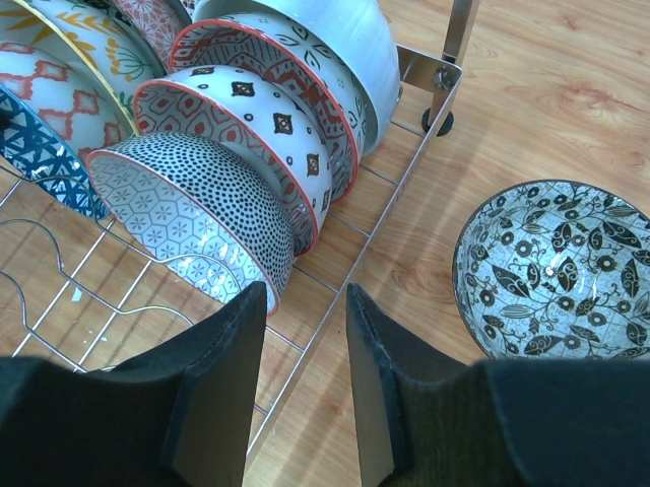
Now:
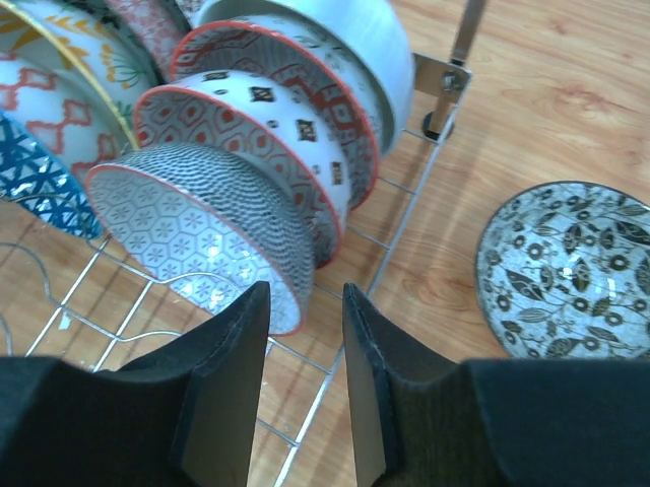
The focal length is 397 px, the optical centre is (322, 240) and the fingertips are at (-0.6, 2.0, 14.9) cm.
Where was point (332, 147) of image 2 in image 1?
[311, 140]
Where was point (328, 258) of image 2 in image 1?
[309, 245]
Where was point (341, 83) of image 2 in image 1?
[319, 80]
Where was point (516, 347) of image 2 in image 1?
[494, 341]
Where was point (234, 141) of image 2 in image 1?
[231, 132]
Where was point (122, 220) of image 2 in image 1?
[123, 202]
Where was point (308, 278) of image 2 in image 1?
[282, 262]
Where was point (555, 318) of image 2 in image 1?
[538, 315]
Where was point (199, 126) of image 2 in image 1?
[197, 116]
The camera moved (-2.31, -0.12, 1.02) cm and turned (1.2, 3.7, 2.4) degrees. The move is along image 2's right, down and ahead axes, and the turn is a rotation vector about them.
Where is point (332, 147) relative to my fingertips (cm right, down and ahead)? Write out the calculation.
Match in image 1: (311, 140)
Lens distortion: small
Without the rotation = (311, 140) rotated by (-1.2, -3.7, -2.4) degrees = (281, 149)
Parallax in x = 281 - 332 = -51 px
Pixels from centre = 281 - 322 = -41 px
Depth = (focal length * move right - pixels from centre * move ahead) / parallax = (397 * (-2.31) - (-41) * 1.02) / (-51) = (-917.07 - (-41.82)) / (-51) = -875.25 / (-51) = 17.2 cm
Right of the camera = (x - centre x) * depth / focal length = (332 - 322) * 17.2 / 397 = 0.4 cm
Down from the camera = (y - centre y) * depth / focal length = (147 - 240) * 17.2 / 397 = -4.0 cm
Offset = (right, down, depth) - fingertips = (0.4, -4.0, 17.2) - (-0.6, 2.0, 14.9) = (1.0, -6.0, 2.3) cm
Between the fingers? no
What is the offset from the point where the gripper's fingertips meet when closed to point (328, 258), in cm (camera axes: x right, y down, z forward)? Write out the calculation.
Match in image 1: (309, 245)
Lens distortion: small
Without the rotation = (309, 245) rotated by (-1.2, -3.7, -2.4) degrees = (284, 254)
Parallax in x = 284 - 328 = -44 px
Pixels from centre = 284 - 322 = -38 px
Depth = (focal length * move right - pixels from centre * move ahead) / parallax = (397 * (-2.31) - (-38) * 1.02) / (-44) = (-917.07 - (-38.76)) / (-44) = -878.31 / (-44) = 20.0 cm
Right of the camera = (x - centre x) * depth / focal length = (328 - 322) * 20.0 / 397 = 0.3 cm
Down from the camera = (y - centre y) * depth / focal length = (258 - 240) * 20.0 / 397 = 0.9 cm
Offset = (right, down, depth) - fingertips = (0.3, 0.9, 20.0) - (-0.6, 2.0, 14.9) = (0.9, -1.1, 5.1) cm
Between the fingers? no
